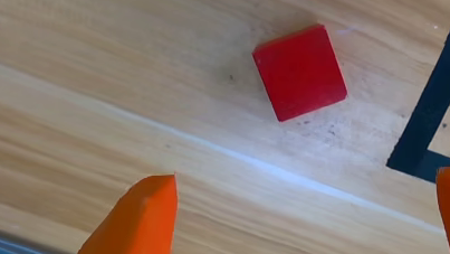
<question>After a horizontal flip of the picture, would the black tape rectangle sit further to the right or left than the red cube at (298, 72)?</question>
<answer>left</answer>
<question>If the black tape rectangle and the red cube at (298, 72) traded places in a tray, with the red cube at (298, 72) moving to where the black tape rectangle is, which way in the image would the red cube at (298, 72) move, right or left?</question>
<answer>right</answer>
